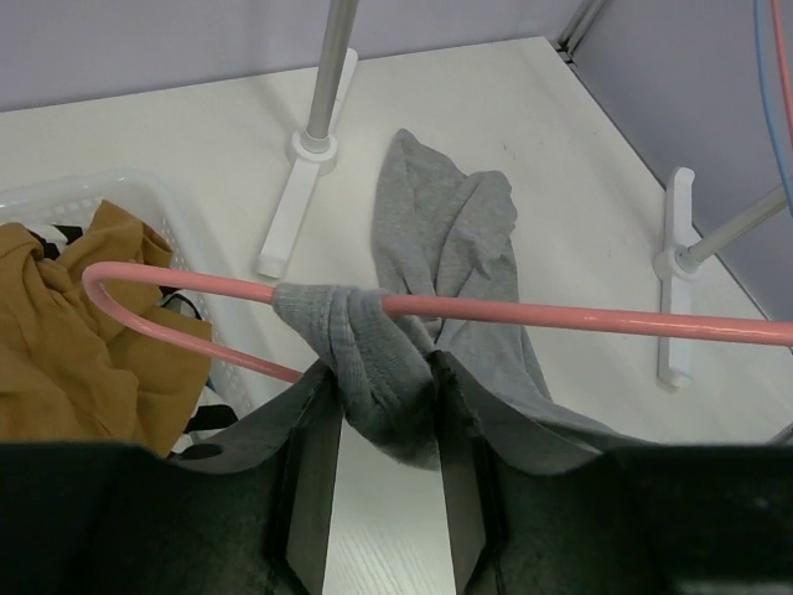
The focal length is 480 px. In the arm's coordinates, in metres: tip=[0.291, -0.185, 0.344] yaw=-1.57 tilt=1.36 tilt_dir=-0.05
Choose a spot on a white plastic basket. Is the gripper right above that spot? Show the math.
White plastic basket: pixel (67, 201)
Spot straight below the gripper: (392, 364)
Error right in the picture ≈ -0.222 m
Error up in the picture ≈ 0.203 m
Picture right, in the arm's axes = (cos(yaw), sin(yaw)) = (cos(-1.57), sin(-1.57)) = (0.001, -1.000)
Picture up, in the arm's axes = (-sin(yaw), cos(yaw)) = (1.000, 0.001)
Move = error right · picture right + error up · picture up = -0.222 · (0.001, -1.000) + 0.203 · (1.000, 0.001) = (0.203, 0.222) m
Goal = tip + move = (0.291, -0.185) + (0.203, 0.222) = (0.494, 0.037) m
Length of the move = √(0.203² + 0.222²) = 0.301 m
Lined up (within 0.02 m)? 0.301 ≥ 0.02, so no
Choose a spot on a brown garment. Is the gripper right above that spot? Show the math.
Brown garment: pixel (81, 377)
Spot straight below the gripper: (392, 364)
Error right in the picture ≈ -0.153 m
Error up in the picture ≈ 0.043 m (measured parallel to the ground, though from here the point appears below the landing spot)
Picture right, in the arm's axes = (cos(yaw), sin(yaw)) = (cos(-1.57), sin(-1.57)) = (0.001, -1.000)
Picture up, in the arm's axes = (-sin(yaw), cos(yaw)) = (1.000, 0.001)
Move = error right · picture right + error up · picture up = -0.153 · (0.001, -1.000) + 0.043 · (1.000, 0.001) = (0.043, 0.153) m
Goal = tip + move = (0.291, -0.185) + (0.043, 0.153) = (0.334, -0.032) m
Length of the move = √(0.043² + 0.153²) = 0.159 m
Lined up (within 0.02 m)? 0.159 ≥ 0.02, so no
